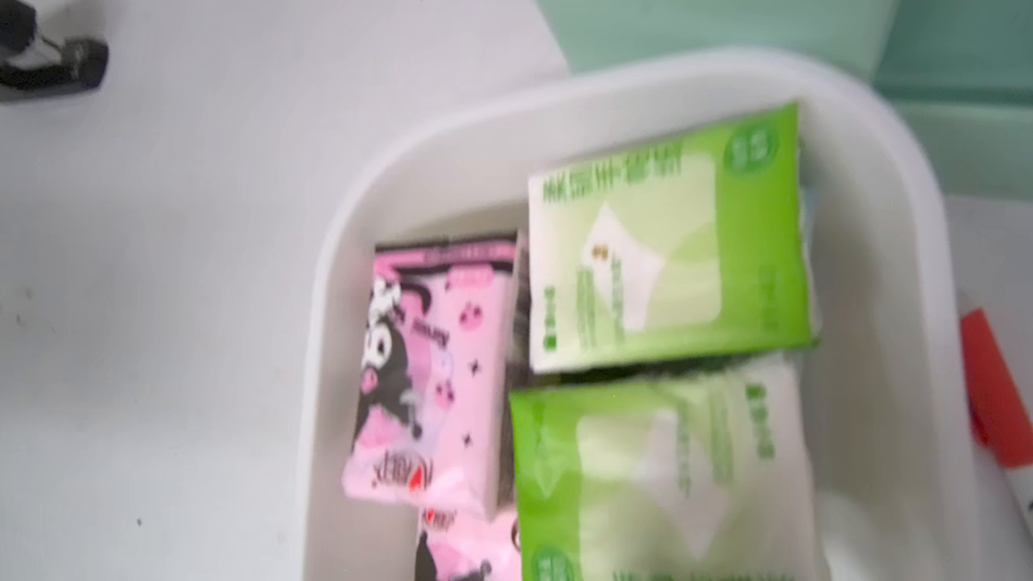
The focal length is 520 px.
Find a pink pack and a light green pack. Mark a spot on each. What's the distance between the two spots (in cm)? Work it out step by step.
Pink pack: at (426, 446), depth ≈ 14.0 cm
Light green pack: at (669, 259), depth ≈ 12.4 cm
Offset in the image plane ≈ 7.7 cm
Depth offset = 14.0 − 12.4 = 1.6 cm
Total distance = √(offset in the image plane² + depth offset²) = √(7.7² + 1.6²) = 7.9 cm
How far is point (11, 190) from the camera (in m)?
0.320
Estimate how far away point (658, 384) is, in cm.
12.3
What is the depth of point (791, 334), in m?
0.114
